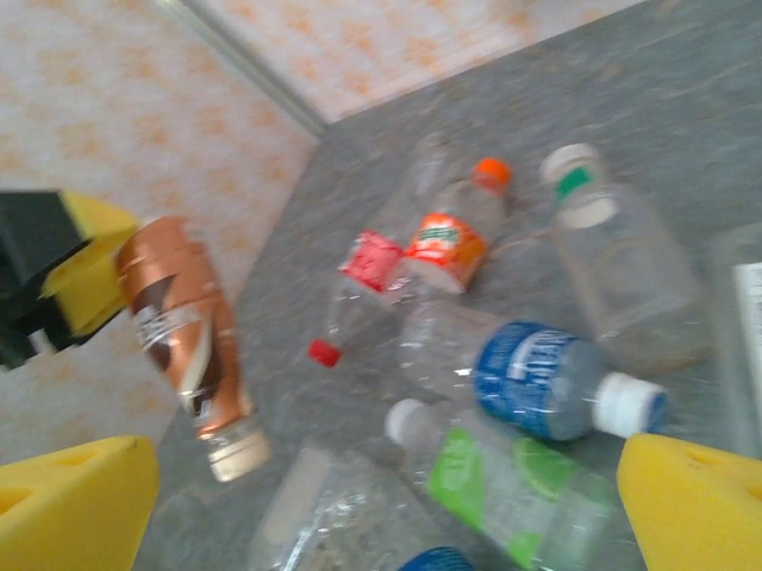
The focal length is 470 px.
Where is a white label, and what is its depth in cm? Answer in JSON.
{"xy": [744, 286], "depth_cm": 20.5}
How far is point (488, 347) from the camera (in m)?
0.272
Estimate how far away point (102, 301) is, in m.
0.300
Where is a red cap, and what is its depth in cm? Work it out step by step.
Location: (324, 351)
Opposite edges: (311, 345), (336, 361)
Span in pixels = √((336 - 311)² + (361 - 345)²) = 30 px
True span ≈ 2.8 cm
Depth = focal length · true span / span in pixels = 470 · 2.8 / 30 = 43.9 cm
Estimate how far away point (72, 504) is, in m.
0.069
